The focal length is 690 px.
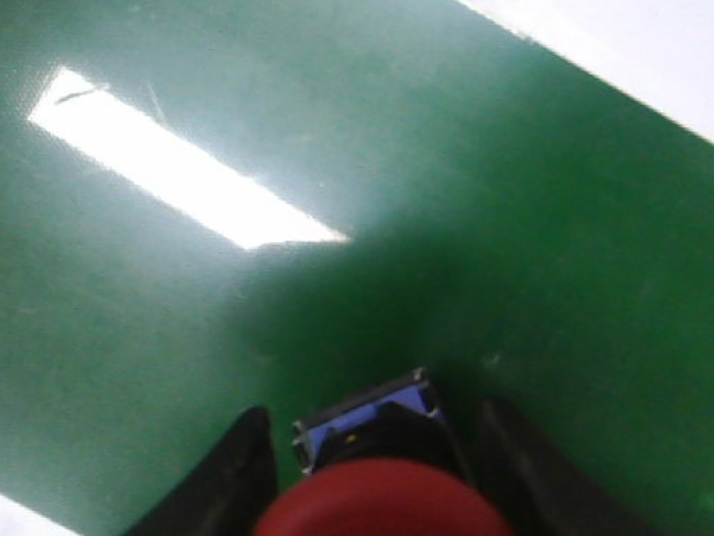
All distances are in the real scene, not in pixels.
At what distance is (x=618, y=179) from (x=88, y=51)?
123 millimetres

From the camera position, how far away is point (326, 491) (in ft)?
0.275

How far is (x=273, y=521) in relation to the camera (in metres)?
0.084

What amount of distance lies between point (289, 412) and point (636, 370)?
8.0cm

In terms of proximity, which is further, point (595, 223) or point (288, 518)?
point (595, 223)

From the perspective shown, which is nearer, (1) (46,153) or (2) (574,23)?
(1) (46,153)

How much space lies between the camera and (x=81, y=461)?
155 mm

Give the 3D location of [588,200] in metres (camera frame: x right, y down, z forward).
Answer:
(0.053, -0.015, 0.158)

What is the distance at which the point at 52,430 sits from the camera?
0.155 metres

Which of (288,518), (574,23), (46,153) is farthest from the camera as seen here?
(574,23)

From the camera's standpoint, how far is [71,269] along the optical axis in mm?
155

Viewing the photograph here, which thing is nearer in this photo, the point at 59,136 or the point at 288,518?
the point at 288,518

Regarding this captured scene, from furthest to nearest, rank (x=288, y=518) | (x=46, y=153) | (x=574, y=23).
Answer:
1. (x=574, y=23)
2. (x=46, y=153)
3. (x=288, y=518)

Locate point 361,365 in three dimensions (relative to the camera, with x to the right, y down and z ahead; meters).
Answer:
(0.001, 0.022, 0.157)

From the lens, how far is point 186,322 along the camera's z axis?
0.156 metres

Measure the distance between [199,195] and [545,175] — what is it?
0.259ft

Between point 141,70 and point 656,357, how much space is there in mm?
134

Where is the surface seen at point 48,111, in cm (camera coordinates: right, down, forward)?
(-6.8, -3.5, 15.5)

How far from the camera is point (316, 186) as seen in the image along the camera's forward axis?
15.6 cm

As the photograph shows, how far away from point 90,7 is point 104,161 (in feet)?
0.112

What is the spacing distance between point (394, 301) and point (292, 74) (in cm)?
5.6

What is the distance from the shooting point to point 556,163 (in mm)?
157

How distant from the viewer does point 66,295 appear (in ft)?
0.509
